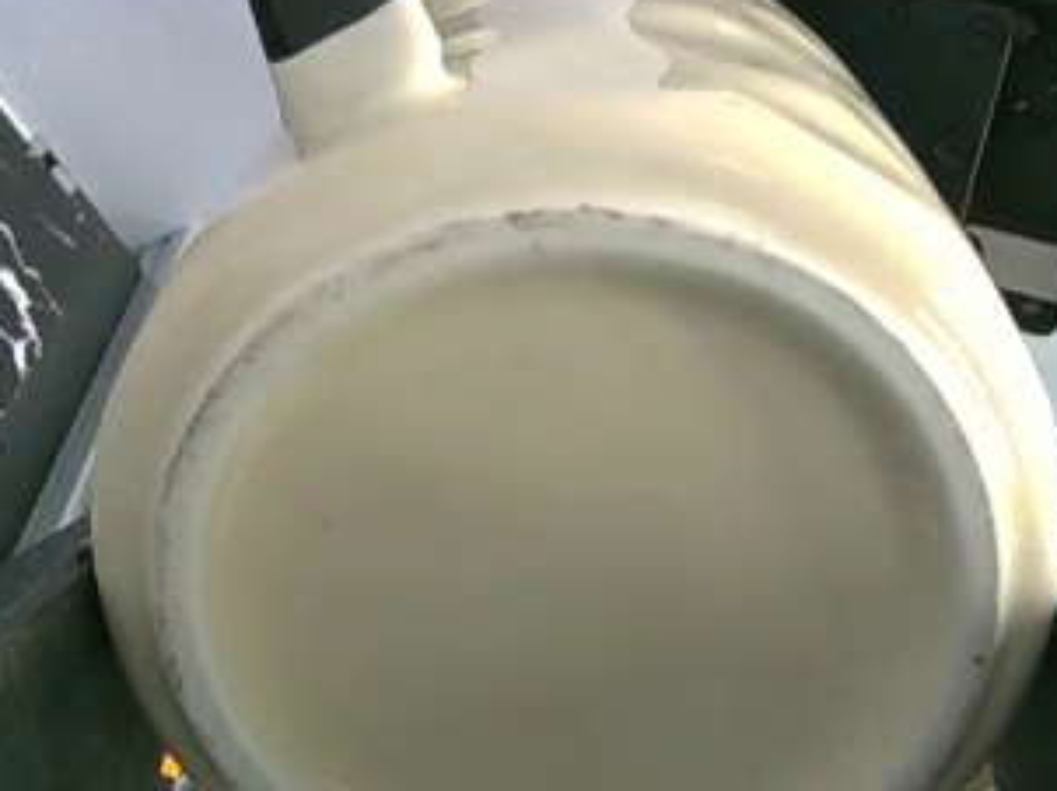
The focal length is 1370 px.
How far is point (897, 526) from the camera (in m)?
0.107
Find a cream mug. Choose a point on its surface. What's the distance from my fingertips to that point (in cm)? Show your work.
Where the fingertips would meet: at (589, 533), depth ≈ 14.9 cm
Cream mug: at (582, 498), depth ≈ 10.6 cm
Ahead = object depth − fingertip depth = 10.6 − 14.9 = -4.3 cm
Right of the fingertips ≈ 0.0 cm
Down from the fingertips ≈ -0.8 cm
Total distance = √(ahead² + right² + down²) = √((-4.3)² + 0.0² + (-0.8)²) = 4.4 cm
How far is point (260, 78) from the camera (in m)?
0.741
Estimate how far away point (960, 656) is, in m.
0.110
